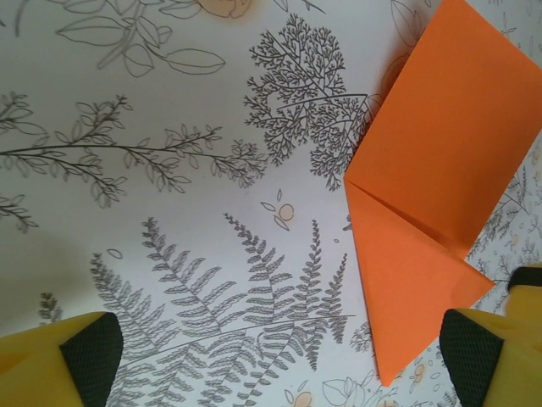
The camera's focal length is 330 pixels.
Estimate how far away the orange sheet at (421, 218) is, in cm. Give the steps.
True span ~ 18.7 cm
Edge pixels: (377, 363), (484, 20)
Span in the image = sqrt((484 - 377)**2 + (363 - 20)**2) = 359 px
Distance = focal length * true span / span in the image = 330 * 18.7 / 359 = 17.2 cm
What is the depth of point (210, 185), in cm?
12.3
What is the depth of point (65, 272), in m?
0.10
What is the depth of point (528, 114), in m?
0.18
